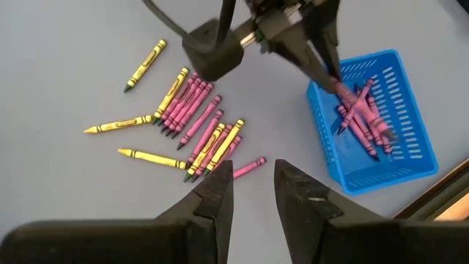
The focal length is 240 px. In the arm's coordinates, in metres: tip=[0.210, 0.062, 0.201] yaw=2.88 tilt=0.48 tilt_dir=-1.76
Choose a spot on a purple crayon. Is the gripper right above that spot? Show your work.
Purple crayon: pixel (258, 163)
Spot straight below the gripper: (248, 162)
Offset right in the image ≈ 0.013 m
Offset up in the image ≈ -0.001 m
Image right, in the arm's axes = (cos(yaw), sin(yaw)) = (cos(2.88), sin(2.88)) = (-0.966, 0.259)
Image up, in the arm's axes = (-sin(yaw), cos(yaw)) = (-0.259, -0.966)
Move = offset right × image right + offset up × image up = 0.013 × (-0.966, 0.259) + (-0.001) × (-0.259, -0.966) = (-0.012, 0.004) m
Goal = tip + move = (0.210, 0.062) + (-0.012, 0.004) = (0.198, 0.066) m
Length of the move = √((-0.012)² + 0.004²) = 0.013 m
Lined up (within 0.02 m)? 0.013 < 0.02, so yes
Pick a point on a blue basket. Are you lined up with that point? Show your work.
Blue basket: pixel (362, 174)
Spot straight below the gripper: (248, 162)
Offset right in the image ≈ 0.144 m
Offset up in the image ≈ -0.015 m
Image right, in the arm's axes = (cos(yaw), sin(yaw)) = (cos(2.88), sin(2.88)) = (-0.966, 0.259)
Image up, in the arm's axes = (-sin(yaw), cos(yaw)) = (-0.259, -0.966)
Move = offset right × image right + offset up × image up = 0.144 × (-0.966, 0.259) + (-0.015) × (-0.259, -0.966) = (-0.135, 0.052) m
Goal = tip + move = (0.210, 0.062) + (-0.135, 0.052) = (0.075, 0.114) m
Length of the move = √((-0.135)² + 0.052²) = 0.145 m
Lined up (within 0.02 m)? 0.145 ≥ 0.02, so no
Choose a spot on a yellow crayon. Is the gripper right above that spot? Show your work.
Yellow crayon: pixel (160, 46)
Spot straight below the gripper: (248, 162)
Offset right in the image ≈ -0.121 m
Offset up in the image ≈ 0.159 m
Image right, in the arm's axes = (cos(yaw), sin(yaw)) = (cos(2.88), sin(2.88)) = (-0.966, 0.259)
Image up, in the arm's axes = (-sin(yaw), cos(yaw)) = (-0.259, -0.966)
Move = offset right × image right + offset up × image up = -0.121 × (-0.966, 0.259) + 0.159 × (-0.259, -0.966) = (0.076, -0.185) m
Goal = tip + move = (0.210, 0.062) + (0.076, -0.185) = (0.286, -0.123) m
Length of the move = √(0.076² + (-0.185)²) = 0.200 m
Lined up (within 0.02 m)? 0.200 ≥ 0.02, so no
